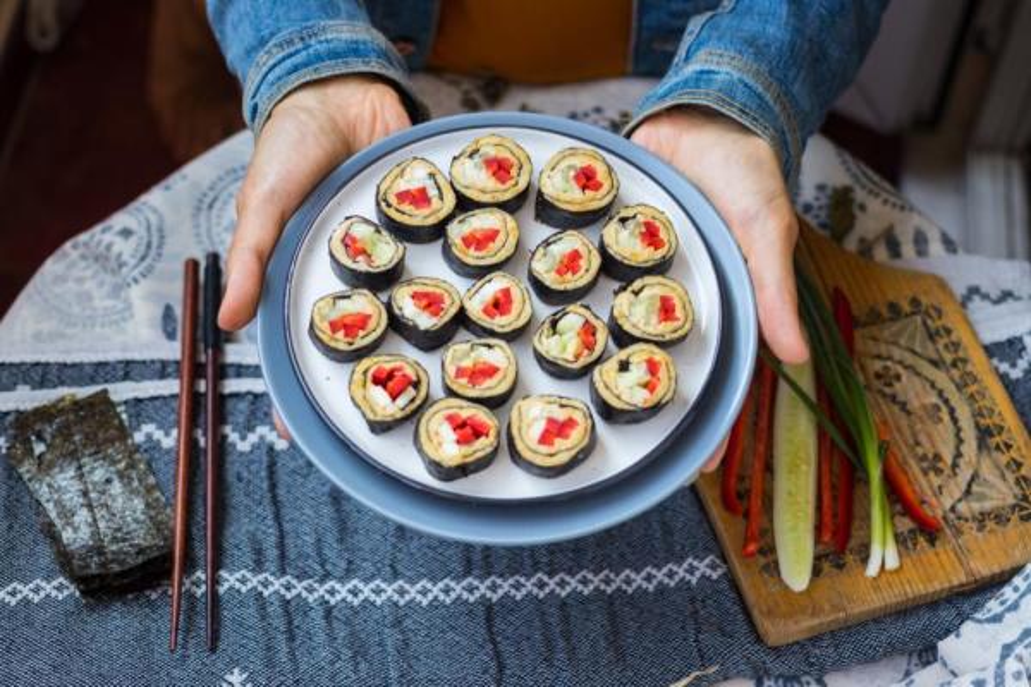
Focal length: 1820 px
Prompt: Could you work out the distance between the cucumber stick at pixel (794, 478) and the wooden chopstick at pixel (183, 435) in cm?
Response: 35.3 cm

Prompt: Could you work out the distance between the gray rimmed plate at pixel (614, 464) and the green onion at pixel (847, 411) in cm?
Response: 18.0 cm

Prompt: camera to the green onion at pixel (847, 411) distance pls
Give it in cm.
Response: 106.9 cm

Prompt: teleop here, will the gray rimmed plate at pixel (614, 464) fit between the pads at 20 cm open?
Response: no

